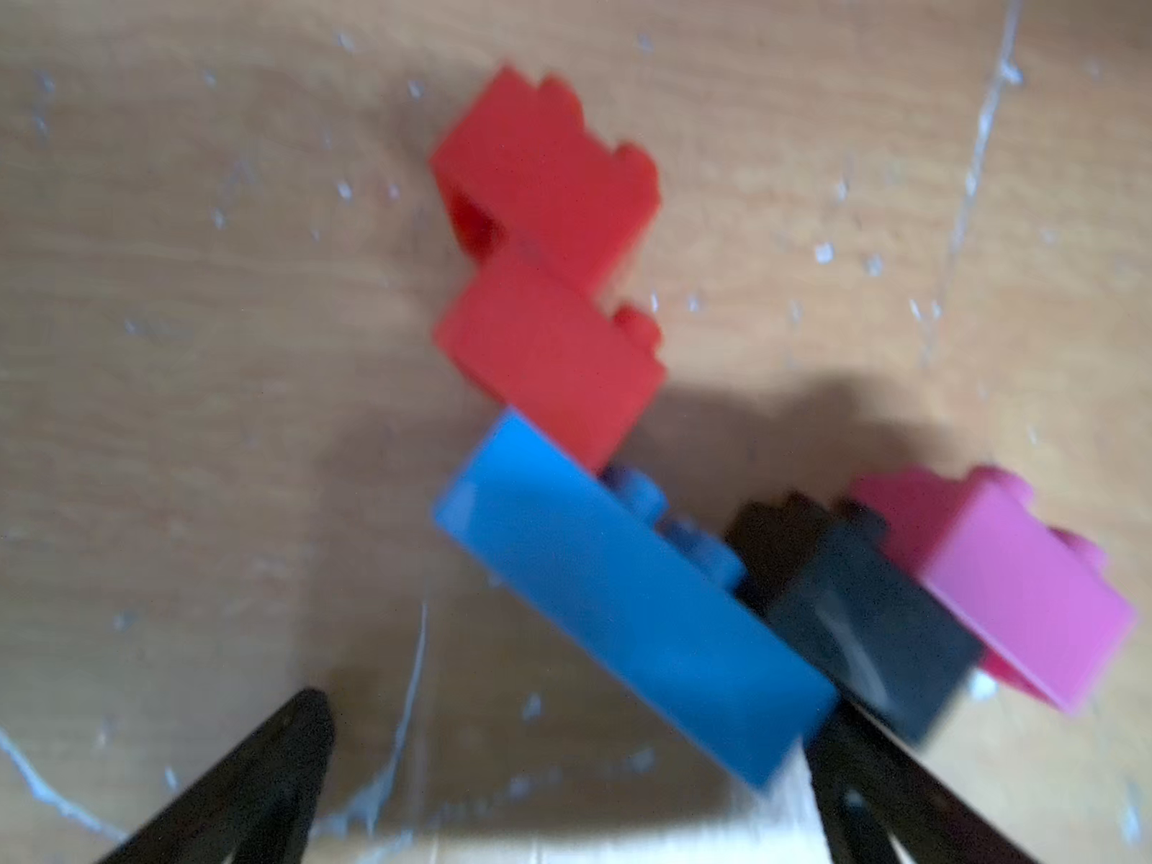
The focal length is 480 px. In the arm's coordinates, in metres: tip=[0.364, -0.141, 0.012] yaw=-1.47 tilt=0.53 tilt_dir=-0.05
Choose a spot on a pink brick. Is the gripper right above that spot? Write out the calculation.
Pink brick: pixel (1015, 590)
Going straight down, the gripper lands at: (552, 696)
Error right in the image ~ 0.068 m
Error up in the image ~ 0.027 m
Image right, in the arm's axes = (cos(yaw), sin(yaw)) = (cos(-1.47), sin(-1.47)) = (0.101, -0.995)
Image up, in the arm's axes = (-sin(yaw), cos(yaw)) = (0.995, 0.101)
Move = error right * image right + error up * image up = 0.068 * (0.101, -0.995) + 0.027 * (0.995, 0.101) = (0.034, -0.065) m
Target = tip + move = (0.364, -0.141) + (0.034, -0.065) = (0.398, -0.206) m
Distance to move = sqrt(0.034**2 + (-0.065)**2) = 0.073 m
Lined up (within 0.02 m)? 0.073 >= 0.02, so no
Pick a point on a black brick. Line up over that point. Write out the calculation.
Black brick: pixel (874, 623)
Going straight down, the gripper lands at: (552, 696)
Error right in the image ~ 0.046 m
Error up in the image ~ 0.024 m
Image right, in the arm's axes = (cos(yaw), sin(yaw)) = (cos(-1.47), sin(-1.47)) = (0.101, -0.995)
Image up, in the arm's axes = (-sin(yaw), cos(yaw)) = (0.995, 0.101)
Move = error right * image right + error up * image up = 0.046 * (0.101, -0.995) + 0.024 * (0.995, 0.101) = (0.029, -0.043) m
Target = tip + move = (0.364, -0.141) + (0.029, -0.043) = (0.393, -0.184) m
Distance to move = sqrt(0.029**2 + (-0.043)**2) = 0.052 m
Lined up before moving (within 0.02 m)? 0.052 >= 0.02, so no
